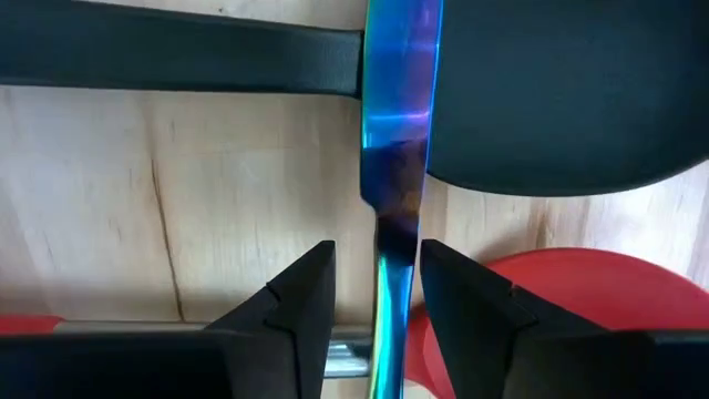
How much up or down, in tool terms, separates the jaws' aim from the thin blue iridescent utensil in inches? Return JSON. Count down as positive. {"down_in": -2.5}
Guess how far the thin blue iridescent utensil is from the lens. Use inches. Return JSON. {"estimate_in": 3.3}
